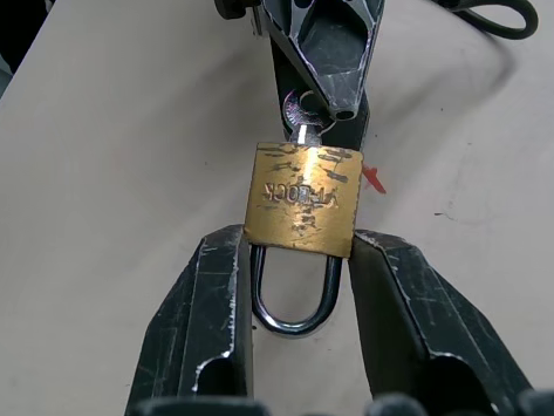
To grasp the padlock seen at (303, 198), the gripper must open about 2.4cm.
distance from the key seen at (306, 130) to the padlock seen at (303, 198) is roughly 2.3cm
Looking through the camera, the padlock seen at (303, 198) is about 10.3cm away.
